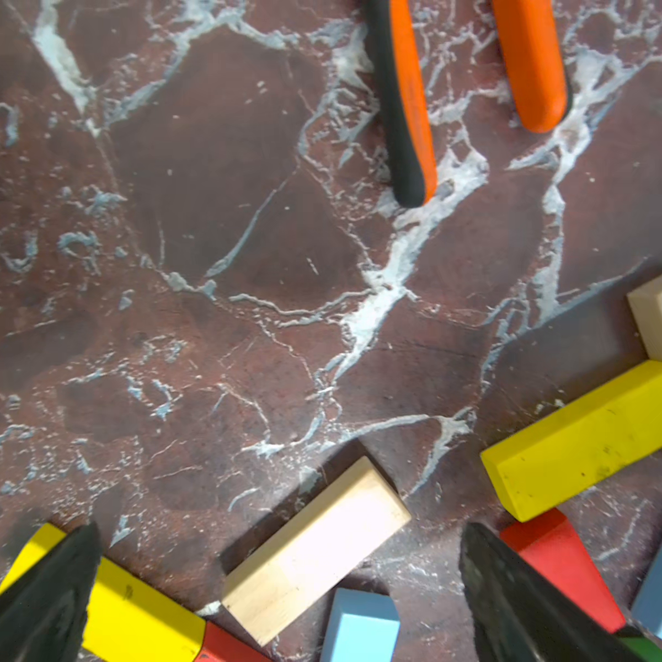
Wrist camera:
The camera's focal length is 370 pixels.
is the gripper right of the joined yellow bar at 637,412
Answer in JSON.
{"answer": false}
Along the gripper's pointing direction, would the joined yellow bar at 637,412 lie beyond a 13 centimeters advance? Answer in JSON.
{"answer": false}
